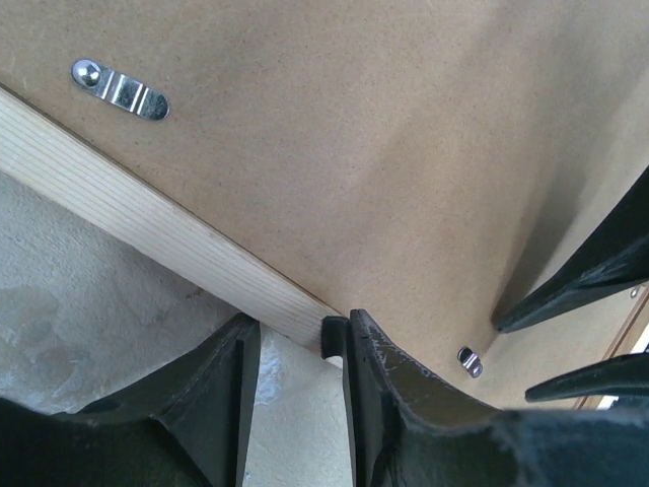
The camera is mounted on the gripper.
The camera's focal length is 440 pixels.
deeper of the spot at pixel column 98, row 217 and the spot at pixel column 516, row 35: spot at pixel column 516, row 35
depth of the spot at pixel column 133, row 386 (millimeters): 84
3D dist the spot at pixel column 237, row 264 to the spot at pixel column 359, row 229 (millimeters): 47
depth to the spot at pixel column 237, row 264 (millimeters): 129
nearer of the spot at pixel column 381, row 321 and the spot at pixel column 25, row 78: spot at pixel column 25, row 78
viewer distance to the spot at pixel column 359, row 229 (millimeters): 154
